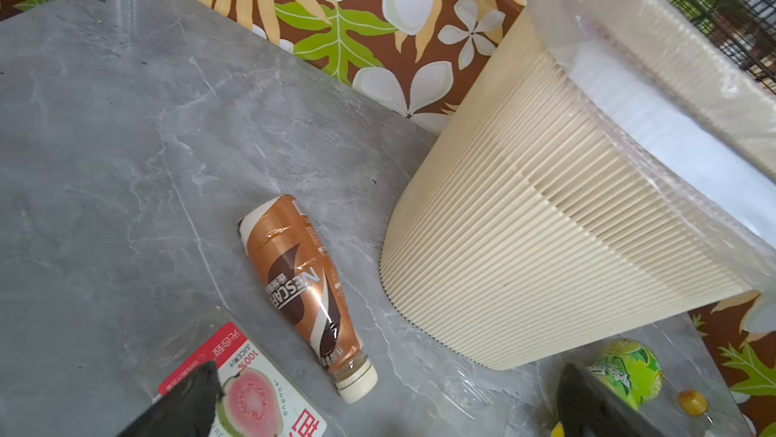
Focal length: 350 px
If the end effector travels 5 cm straight along where it's pointed, does it stop short of the guava-label bottle @ (258, 419)? Yes.
In the camera's picture, would you move the gripper up or down to point at the guava-label bottle @ (258, 419)? Answer in a sentence. Shift down, then it points at the guava-label bottle @ (258, 419).
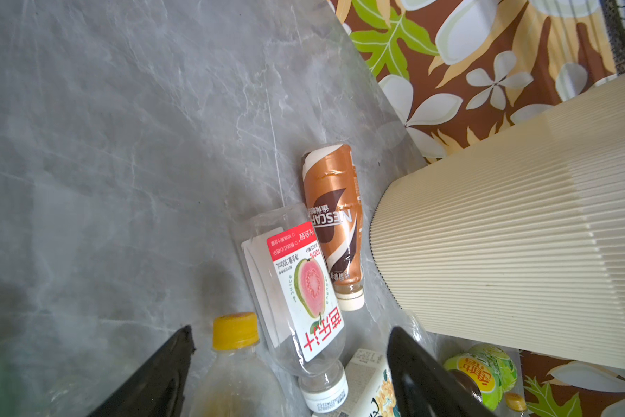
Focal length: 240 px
If the end effector travels 5.3 cm straight along where it's pointed, does it stop short of the guava bottle @ (300, 288)? Yes.
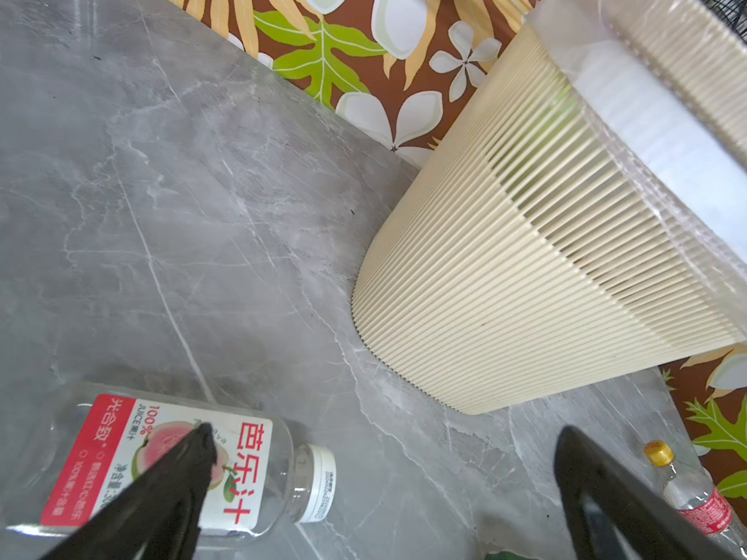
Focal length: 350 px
If the end effector travels 4 cm straight along where it's pointed, does it stop short of the white cap @ (319, 484)? Yes.
